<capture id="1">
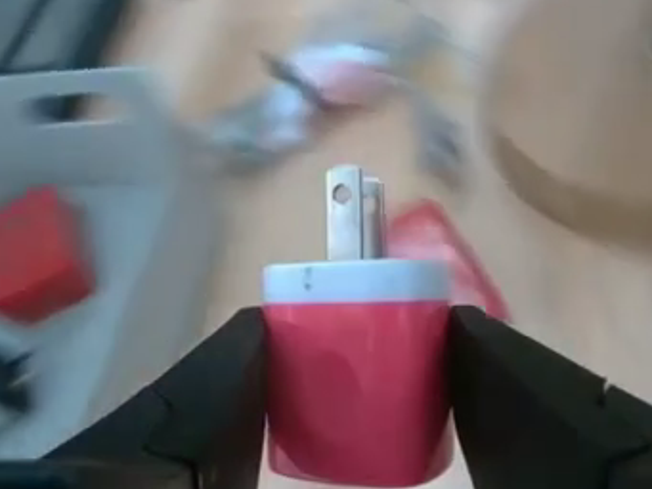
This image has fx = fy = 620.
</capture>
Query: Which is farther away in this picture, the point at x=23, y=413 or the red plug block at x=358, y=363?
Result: The point at x=23, y=413.
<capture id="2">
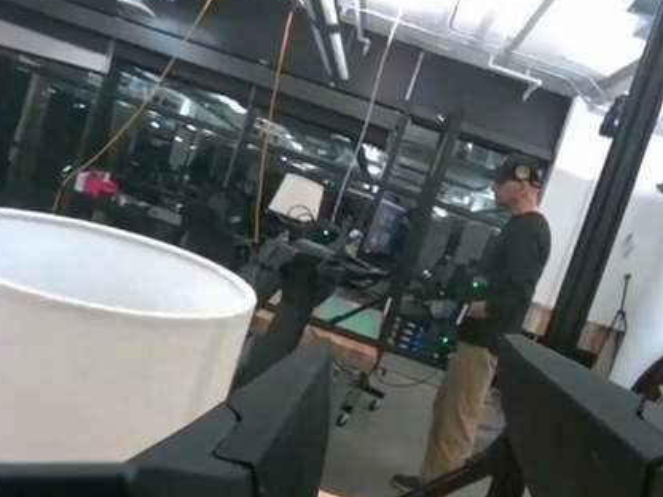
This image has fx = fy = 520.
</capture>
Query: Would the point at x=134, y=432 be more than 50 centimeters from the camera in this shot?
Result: No.
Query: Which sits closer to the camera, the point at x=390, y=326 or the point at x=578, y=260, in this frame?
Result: The point at x=578, y=260.
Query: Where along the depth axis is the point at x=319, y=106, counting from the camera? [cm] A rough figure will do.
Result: 465 centimeters.
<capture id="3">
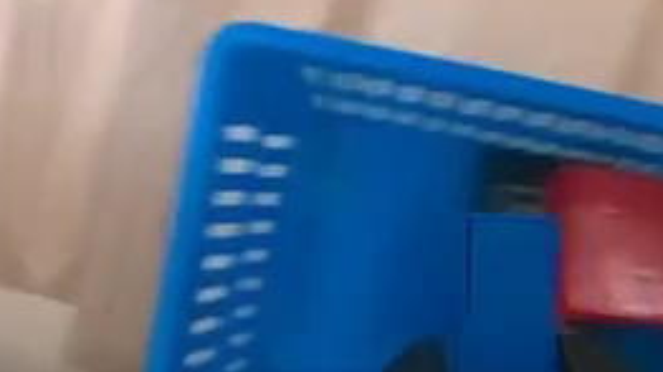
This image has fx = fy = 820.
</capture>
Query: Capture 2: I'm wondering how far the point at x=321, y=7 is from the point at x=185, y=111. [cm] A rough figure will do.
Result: 204 centimeters.
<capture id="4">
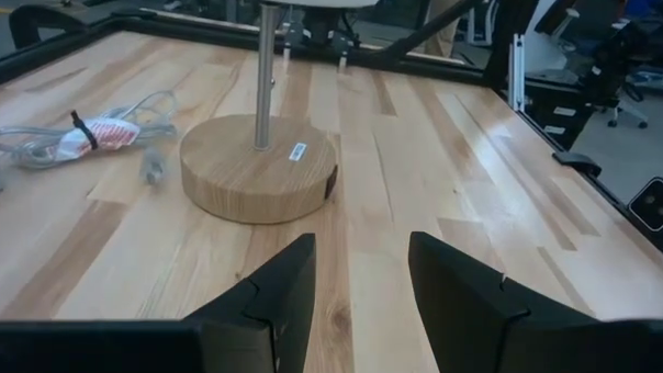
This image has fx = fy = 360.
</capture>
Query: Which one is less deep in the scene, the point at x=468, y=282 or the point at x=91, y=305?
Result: The point at x=468, y=282.
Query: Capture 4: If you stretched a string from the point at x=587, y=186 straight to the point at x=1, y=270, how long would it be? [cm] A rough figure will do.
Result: 58 centimeters.
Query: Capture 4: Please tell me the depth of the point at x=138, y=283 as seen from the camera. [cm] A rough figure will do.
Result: 24 centimeters.
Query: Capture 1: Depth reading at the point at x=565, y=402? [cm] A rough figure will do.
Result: 7 centimeters.
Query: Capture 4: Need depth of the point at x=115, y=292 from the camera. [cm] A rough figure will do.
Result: 23 centimeters.
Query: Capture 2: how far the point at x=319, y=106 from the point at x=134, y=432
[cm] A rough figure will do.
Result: 463 centimeters.
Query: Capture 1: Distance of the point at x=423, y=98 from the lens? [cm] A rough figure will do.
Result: 31 centimeters.
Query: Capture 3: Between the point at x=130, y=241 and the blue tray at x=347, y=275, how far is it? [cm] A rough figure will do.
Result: 6 centimeters.
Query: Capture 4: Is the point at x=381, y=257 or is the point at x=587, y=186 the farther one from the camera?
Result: The point at x=587, y=186.
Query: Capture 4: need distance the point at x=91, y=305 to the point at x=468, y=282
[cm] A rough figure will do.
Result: 24 centimeters.
